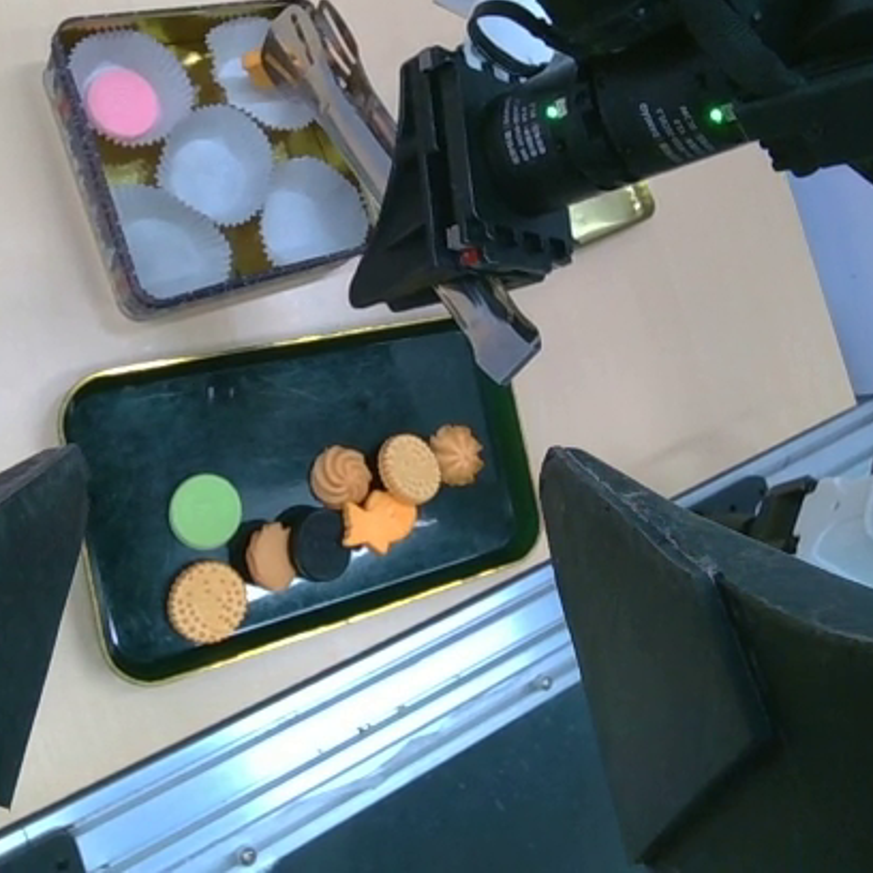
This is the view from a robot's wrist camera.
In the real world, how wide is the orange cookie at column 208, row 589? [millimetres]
46 millimetres

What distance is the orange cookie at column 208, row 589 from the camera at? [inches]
19.6 inches

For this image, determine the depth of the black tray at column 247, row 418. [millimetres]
535 millimetres

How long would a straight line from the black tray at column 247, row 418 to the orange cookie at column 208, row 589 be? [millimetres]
108 millimetres

